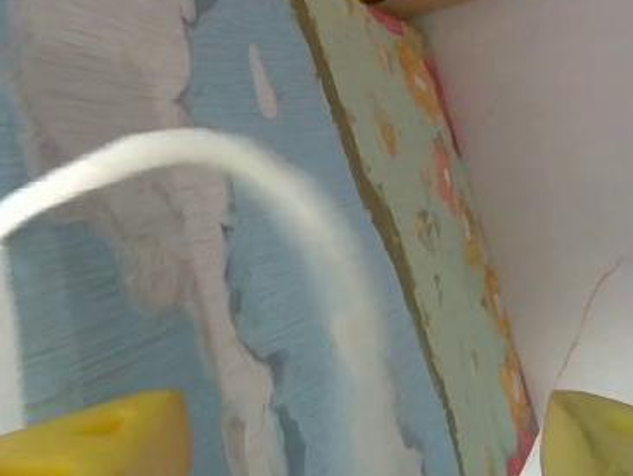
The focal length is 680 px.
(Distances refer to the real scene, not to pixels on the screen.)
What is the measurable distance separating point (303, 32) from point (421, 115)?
3.88 inches

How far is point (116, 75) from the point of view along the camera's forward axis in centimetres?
13.0

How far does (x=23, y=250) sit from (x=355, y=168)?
0.426ft

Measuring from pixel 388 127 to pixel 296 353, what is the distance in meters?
0.119

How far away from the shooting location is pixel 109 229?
11.9cm

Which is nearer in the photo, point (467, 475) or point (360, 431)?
point (360, 431)

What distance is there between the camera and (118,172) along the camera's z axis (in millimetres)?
124

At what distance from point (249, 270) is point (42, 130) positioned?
59mm

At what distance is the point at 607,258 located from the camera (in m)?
0.311

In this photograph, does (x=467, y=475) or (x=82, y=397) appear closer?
(x=82, y=397)

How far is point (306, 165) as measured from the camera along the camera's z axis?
19.0 cm

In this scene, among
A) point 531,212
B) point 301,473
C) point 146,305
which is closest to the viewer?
point 146,305

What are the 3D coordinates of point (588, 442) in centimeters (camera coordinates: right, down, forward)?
(3.1, 2.3, 7.7)

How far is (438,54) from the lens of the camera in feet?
1.099

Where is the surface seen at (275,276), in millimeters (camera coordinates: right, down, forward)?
(-9, 9, 162)

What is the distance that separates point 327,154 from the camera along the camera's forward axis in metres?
0.202

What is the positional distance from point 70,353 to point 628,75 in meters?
0.277

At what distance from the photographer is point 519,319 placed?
13.11 inches

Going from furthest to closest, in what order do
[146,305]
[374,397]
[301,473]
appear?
[374,397]
[301,473]
[146,305]

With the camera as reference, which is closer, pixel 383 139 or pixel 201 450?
pixel 201 450

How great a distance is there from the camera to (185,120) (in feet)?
0.482

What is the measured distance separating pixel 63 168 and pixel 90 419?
4.4 cm

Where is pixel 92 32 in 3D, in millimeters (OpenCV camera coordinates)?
(-42, -38, 126)
